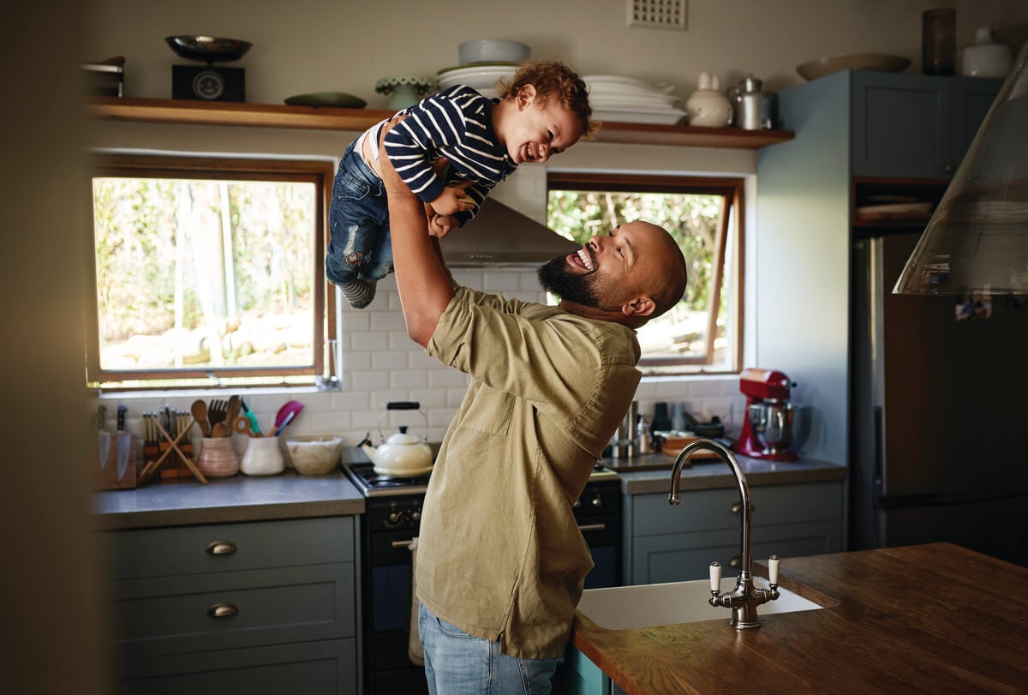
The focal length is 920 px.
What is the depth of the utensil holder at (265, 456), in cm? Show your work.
Edge pixels: (240, 463), (285, 463)
True span parallel to the image plane: about 18.8 cm
Span in pixels = 285 - 240 = 45 px
Distance from the camera = focal length * true span / span in pixels = 920 * 18.8 / 45 = 384.4 cm
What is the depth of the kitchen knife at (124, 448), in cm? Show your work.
Edge pixels: (123, 405), (122, 481)
True span parallel to the image plane: about 30.4 cm
Span in pixels = sqrt((123 - 122)^2 + (481 - 405)^2) = 76 px
Distance from the camera = focal length * true span / span in pixels = 920 * 30.4 / 76 = 368.0 cm
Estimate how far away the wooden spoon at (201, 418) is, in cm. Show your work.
Edge pixels: (198, 399), (204, 437)
True span parallel to the image plane: about 16.0 cm
Span in pixels = sqrt((204 - 198)^2 + (437 - 399)^2) = 38 px
Distance from the camera = focal length * true span / span in pixels = 920 * 16.0 / 38 = 387.4 cm
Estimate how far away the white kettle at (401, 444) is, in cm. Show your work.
Edge pixels: (396, 401), (396, 478)
True span parallel to the image plane: about 30.5 cm
Span in pixels = 478 - 401 = 77 px
Distance from the camera = focal length * true span / span in pixels = 920 * 30.5 / 77 = 364.4 cm
